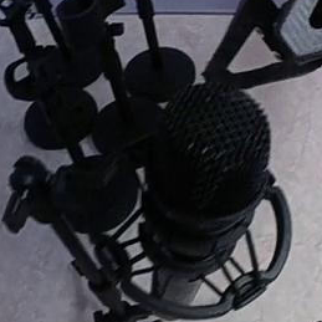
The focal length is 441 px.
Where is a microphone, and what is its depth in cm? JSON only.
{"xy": [205, 164], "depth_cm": 14.3}
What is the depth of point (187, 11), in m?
0.86
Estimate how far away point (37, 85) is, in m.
0.39
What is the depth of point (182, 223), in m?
0.16
